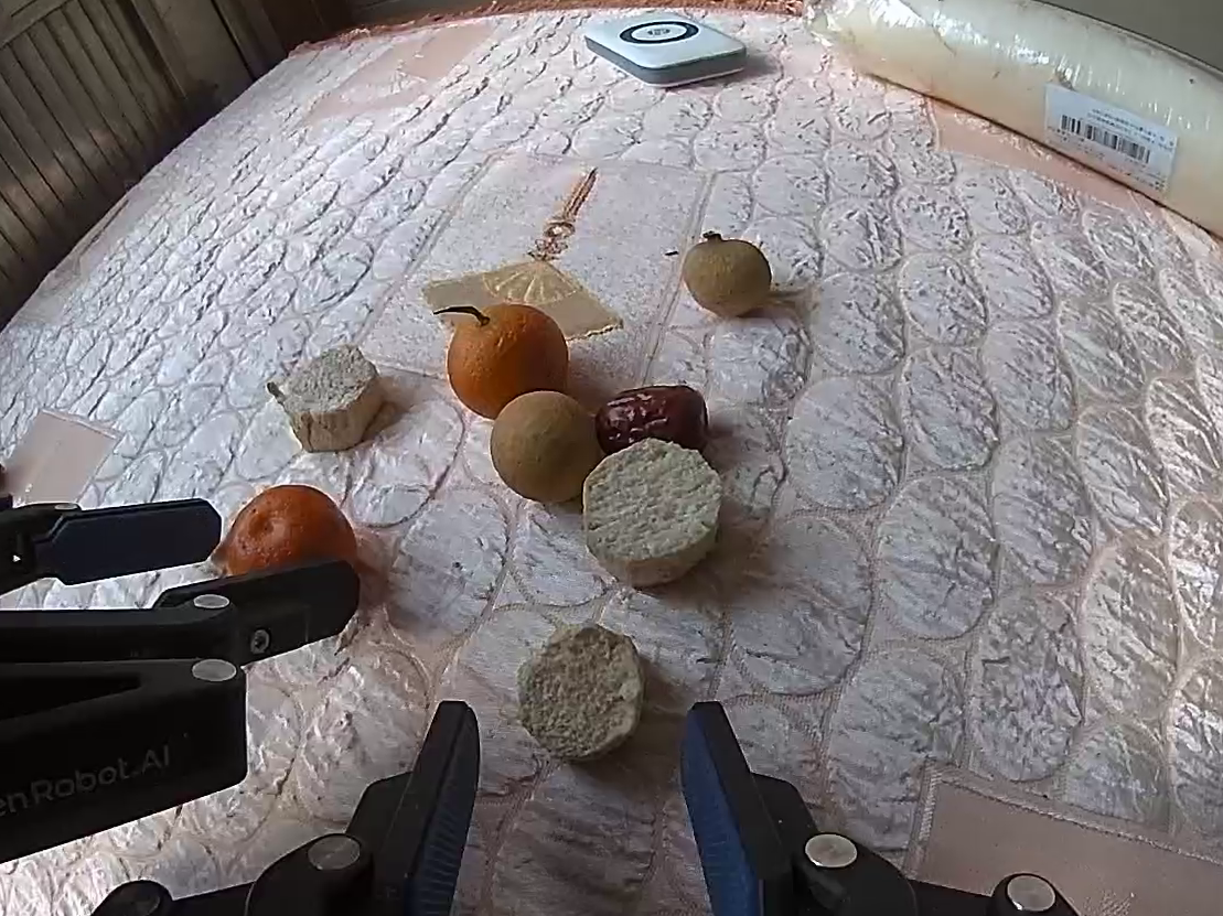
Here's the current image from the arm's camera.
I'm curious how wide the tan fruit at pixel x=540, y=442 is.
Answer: 2.6cm.
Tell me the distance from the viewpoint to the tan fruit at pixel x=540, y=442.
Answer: 15.7cm.
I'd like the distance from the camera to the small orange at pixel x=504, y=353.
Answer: 16.7cm.
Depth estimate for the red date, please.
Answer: 15.8cm.
